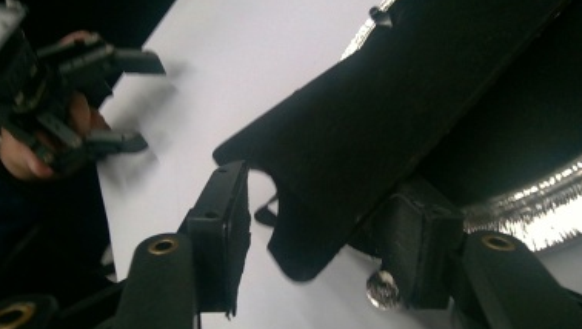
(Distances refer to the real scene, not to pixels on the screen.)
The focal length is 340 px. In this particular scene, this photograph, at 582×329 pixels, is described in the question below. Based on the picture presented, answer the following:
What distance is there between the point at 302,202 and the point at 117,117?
33.2 cm

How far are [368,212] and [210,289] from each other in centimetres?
4.2

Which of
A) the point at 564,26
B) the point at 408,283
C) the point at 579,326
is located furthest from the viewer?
the point at 564,26

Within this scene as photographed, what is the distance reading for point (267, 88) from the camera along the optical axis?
206mm

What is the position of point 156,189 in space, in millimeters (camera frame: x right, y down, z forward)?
(-98, 19, 241)

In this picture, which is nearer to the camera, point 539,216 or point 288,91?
point 539,216

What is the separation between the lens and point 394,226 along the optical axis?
80 mm

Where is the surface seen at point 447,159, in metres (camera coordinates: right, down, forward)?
(0.048, -0.002, 0.104)

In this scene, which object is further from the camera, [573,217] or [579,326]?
[573,217]

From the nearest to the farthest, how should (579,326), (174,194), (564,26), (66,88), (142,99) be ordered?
(579,326), (564,26), (174,194), (66,88), (142,99)

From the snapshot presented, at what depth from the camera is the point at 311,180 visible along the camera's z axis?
96 millimetres

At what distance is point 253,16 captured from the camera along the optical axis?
0.851 ft

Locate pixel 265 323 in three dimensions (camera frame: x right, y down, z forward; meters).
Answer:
(-0.010, 0.065, 0.135)

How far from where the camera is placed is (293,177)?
10.1 centimetres

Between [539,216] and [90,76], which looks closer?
[539,216]

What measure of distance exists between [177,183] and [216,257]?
0.552 feet

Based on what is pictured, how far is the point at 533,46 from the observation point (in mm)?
114

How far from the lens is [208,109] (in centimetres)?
24.2

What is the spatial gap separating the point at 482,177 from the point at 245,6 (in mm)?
241

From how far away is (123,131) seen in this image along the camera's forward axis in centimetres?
32.7

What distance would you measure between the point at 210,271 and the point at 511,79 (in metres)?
0.116

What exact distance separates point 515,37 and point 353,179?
0.059 meters

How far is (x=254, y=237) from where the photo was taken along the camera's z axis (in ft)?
0.525
